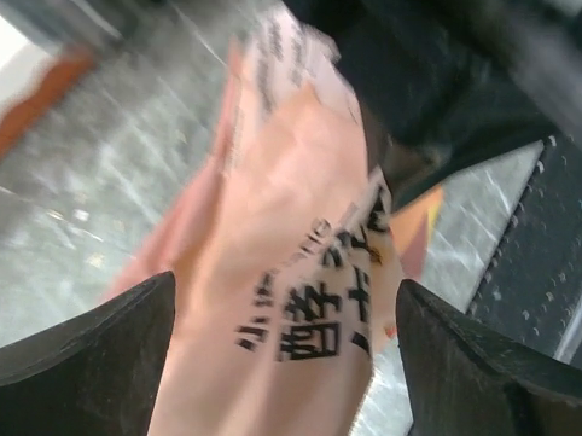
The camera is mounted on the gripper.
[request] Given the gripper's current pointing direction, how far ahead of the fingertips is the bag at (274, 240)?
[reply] 3.8 cm or so.
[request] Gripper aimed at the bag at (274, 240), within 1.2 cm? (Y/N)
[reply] N
